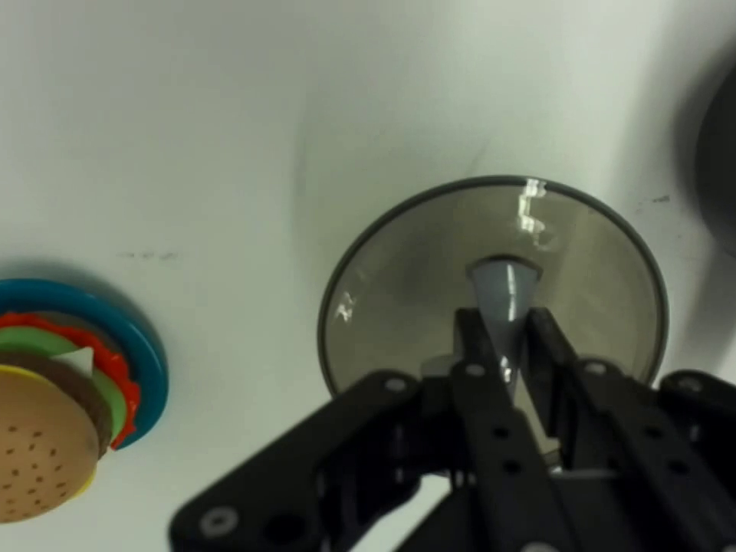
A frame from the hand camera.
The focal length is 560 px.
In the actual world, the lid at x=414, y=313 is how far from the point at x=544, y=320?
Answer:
I get 5 centimetres.
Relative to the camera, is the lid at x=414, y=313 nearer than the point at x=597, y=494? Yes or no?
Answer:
No
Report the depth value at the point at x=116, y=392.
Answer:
25 centimetres.
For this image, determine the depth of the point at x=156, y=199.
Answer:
It's about 23 centimetres away.
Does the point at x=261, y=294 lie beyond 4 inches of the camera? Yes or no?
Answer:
Yes
